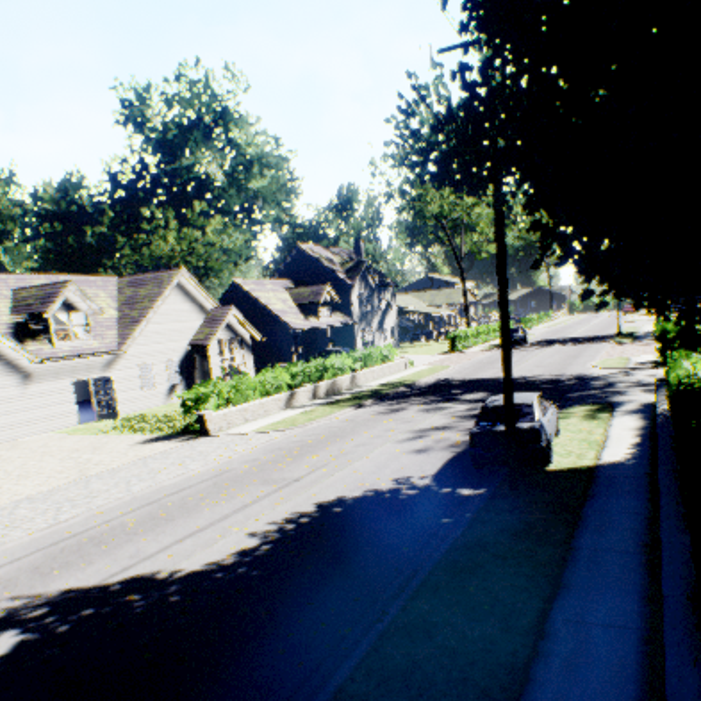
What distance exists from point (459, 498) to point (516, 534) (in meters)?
2.59

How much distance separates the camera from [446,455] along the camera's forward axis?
15835mm

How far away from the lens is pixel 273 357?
47485mm

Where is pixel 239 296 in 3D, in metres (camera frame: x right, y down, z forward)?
(-8.93, -4.20, 48.46)

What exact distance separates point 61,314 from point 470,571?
28.7 meters

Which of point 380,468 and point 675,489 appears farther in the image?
point 380,468

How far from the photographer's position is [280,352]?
47.1 metres

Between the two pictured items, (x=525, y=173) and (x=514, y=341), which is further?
(x=514, y=341)

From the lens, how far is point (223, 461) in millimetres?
17861

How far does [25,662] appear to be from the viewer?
7.48 meters

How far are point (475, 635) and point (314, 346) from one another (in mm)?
45109

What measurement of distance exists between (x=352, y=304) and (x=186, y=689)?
161 ft

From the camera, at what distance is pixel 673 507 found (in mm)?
8205

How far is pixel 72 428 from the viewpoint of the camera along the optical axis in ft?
91.5

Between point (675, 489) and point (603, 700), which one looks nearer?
point (603, 700)

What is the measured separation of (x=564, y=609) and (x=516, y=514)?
3514mm

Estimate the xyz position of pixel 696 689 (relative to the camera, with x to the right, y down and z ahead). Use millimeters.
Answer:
(2890, 2819, 4323)

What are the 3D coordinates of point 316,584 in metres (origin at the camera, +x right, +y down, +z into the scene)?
(-0.52, 3.74, 8.82)

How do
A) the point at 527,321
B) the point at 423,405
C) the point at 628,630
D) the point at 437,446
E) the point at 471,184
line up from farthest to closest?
1. the point at 527,321
2. the point at 423,405
3. the point at 437,446
4. the point at 471,184
5. the point at 628,630

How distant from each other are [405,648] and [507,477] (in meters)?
7.06

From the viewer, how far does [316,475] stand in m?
15.2

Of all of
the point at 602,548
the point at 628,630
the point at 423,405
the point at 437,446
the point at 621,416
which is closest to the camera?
the point at 628,630

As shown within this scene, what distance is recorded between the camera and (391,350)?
3950cm
